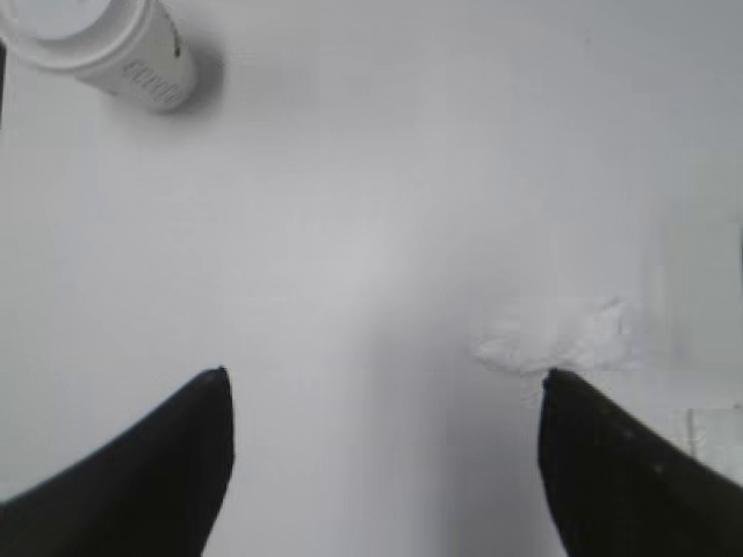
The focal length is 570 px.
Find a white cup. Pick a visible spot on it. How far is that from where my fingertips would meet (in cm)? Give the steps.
Where the fingertips would meet: pixel (385, 416), depth ~ 12.0 cm
White cup: pixel (115, 46), depth ~ 29.3 cm
Forward = object depth - fingertip depth = 29.3 - 12.0 = 17.3 cm
Right of the fingertips ~ -13.4 cm
Down from the fingertips ~ -14.2 cm
Straight-line distance = sqrt(forward**2 + right**2 + down**2) = sqrt(17.3**2 + (-13.4)**2 + (-14.2)**2) = 26.1 cm
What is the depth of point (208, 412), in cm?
10.4
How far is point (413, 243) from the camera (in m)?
0.38
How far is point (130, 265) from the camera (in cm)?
39.7
